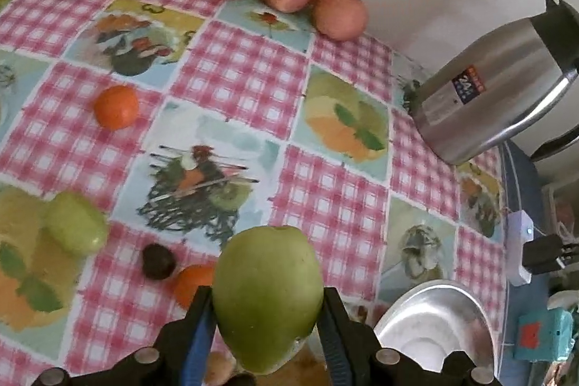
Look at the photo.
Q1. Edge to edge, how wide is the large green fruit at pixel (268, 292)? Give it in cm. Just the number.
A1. 3.6

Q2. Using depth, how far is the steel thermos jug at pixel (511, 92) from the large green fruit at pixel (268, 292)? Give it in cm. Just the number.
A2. 35.1

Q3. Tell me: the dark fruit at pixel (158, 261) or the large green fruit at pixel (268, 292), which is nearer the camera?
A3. large green fruit

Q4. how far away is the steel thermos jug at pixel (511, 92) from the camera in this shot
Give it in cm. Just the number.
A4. 25.9

